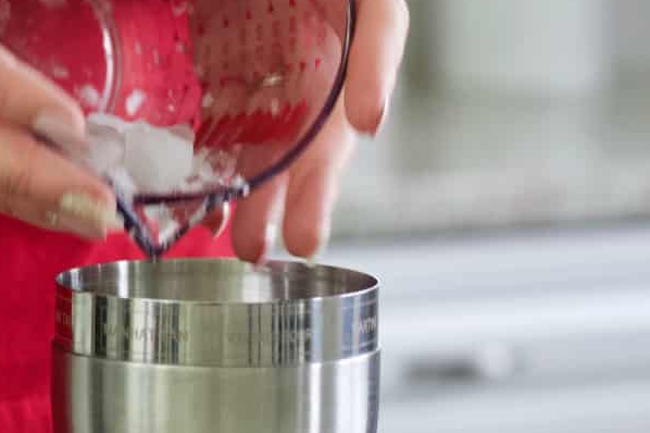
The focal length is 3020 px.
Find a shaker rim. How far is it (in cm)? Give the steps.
Position in the image: (225, 264)
Opposite edges: (55, 280), (377, 282)
Apparent span = sqrt((377 - 55)^2 + (282 - 280)^2) = 322 px
Actual span: about 9.3 cm
Distance from the camera = focal length * actual span / apparent span = 3020 * 9.3 / 322 = 87.2 cm
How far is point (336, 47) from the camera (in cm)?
94.3
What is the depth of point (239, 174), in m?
0.952
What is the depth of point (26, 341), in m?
1.068
